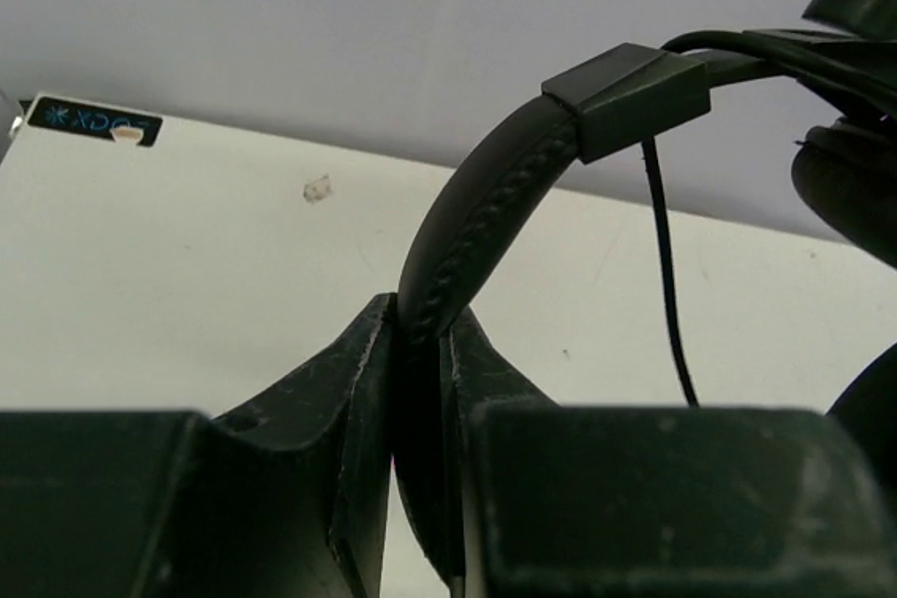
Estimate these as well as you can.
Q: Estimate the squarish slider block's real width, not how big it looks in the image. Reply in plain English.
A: The true width of the squarish slider block is 24 millimeters.
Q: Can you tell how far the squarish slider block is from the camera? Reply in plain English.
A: Measured from the camera, the squarish slider block is 106 millimeters away.
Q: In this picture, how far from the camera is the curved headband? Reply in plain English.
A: The range from the camera to the curved headband is 110 millimeters.
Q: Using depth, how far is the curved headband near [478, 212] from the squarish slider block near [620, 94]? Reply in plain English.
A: Taking depth into account, the curved headband and the squarish slider block are 32 millimeters apart.
